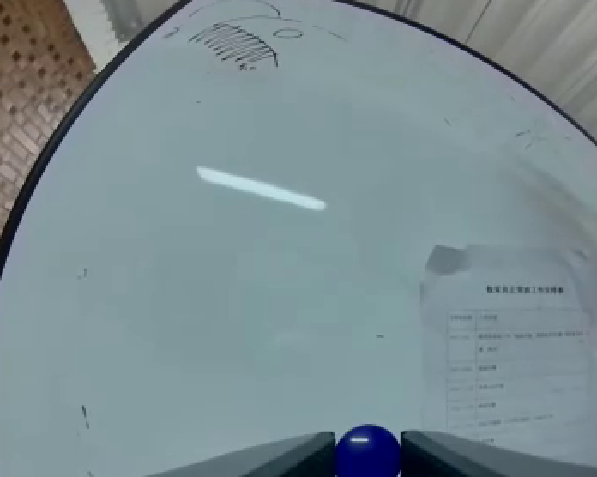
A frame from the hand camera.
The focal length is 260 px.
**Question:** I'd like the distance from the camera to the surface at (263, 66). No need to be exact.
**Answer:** about 319 millimetres

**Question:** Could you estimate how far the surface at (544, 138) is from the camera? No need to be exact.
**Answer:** about 315 millimetres

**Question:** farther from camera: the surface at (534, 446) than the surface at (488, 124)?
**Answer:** no

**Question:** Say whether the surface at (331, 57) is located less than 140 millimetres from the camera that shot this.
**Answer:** no

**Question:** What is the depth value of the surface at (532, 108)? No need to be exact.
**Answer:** about 342 millimetres

